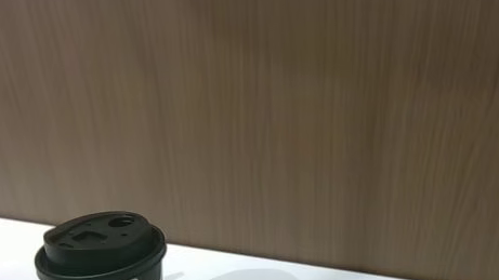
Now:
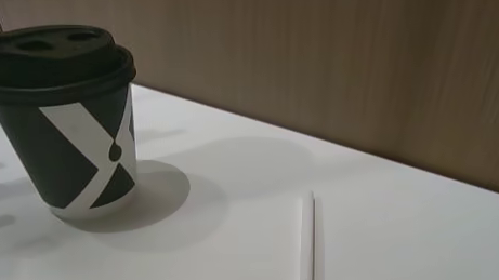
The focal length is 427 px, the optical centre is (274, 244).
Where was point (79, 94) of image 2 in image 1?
[135, 272]
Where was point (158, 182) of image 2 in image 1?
out of view
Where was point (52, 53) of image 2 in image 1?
[109, 243]
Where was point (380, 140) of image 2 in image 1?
[347, 257]
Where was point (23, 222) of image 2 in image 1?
out of view
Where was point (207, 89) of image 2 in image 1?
[191, 234]
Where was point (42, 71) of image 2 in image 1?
[106, 259]
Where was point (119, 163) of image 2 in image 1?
out of view
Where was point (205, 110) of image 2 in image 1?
[192, 252]
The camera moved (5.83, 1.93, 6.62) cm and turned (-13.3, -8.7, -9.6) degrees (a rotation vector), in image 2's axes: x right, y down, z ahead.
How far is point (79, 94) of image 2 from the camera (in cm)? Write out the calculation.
Same point in image 1: (135, 272)
Lens distortion: small
Corrected for the turn = (135, 272) rotated by (13.3, 8.7, 9.6) degrees = (208, 155)
Shift in x = 208 − 79 = 129 px
Pixels from centre = 208 − 274 = -66 px
Depth = (focal length × move right − pixels from centre × move ahead) ÷ shift = (427 × 5.83 − (-66) × 6.62) ÷ 129 = (2489.41 − (-436.92)) ÷ 129 = 2926.33 ÷ 129 = 22.7 cm
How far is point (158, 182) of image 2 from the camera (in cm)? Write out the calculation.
Same point in image 1: out of view, so can't triangulate
Estimated depth ≈ 32.6 cm
